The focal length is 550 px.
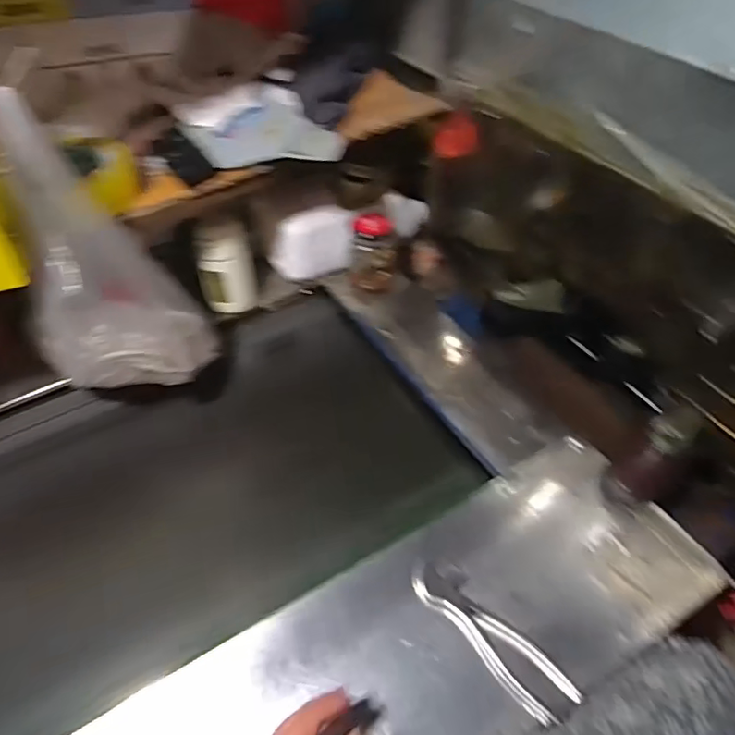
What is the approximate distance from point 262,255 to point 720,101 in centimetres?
70.5

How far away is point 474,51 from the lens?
750 millimetres

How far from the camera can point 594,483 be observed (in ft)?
2.375

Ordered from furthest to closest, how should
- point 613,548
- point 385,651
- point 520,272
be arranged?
point 520,272 → point 613,548 → point 385,651

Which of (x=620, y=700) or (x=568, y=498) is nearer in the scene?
(x=620, y=700)

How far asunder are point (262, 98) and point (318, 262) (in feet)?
0.879

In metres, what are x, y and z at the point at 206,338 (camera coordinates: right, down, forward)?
(-0.239, -0.044, 0.797)

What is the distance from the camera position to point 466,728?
55.2cm

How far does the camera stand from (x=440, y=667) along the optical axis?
0.581 meters

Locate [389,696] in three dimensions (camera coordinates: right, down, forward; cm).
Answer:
(2.0, 32.9, 56.2)

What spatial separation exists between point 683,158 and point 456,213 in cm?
42.0

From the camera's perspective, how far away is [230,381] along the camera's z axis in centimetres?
85.6

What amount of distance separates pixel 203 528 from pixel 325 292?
44.3 centimetres

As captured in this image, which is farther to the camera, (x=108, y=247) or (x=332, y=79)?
(x=332, y=79)

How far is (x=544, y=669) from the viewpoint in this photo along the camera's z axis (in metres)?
0.574

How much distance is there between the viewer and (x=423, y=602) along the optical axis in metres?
0.623

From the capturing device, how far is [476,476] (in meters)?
0.788

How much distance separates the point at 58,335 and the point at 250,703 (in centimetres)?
47.9

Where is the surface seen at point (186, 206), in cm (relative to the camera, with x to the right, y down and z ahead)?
(-24.0, -21.2, 70.6)

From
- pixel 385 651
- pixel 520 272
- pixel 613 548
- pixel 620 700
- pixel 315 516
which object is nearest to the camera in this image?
pixel 620 700

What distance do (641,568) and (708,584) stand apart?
67 mm

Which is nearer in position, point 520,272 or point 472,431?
point 472,431

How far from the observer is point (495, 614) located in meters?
0.617
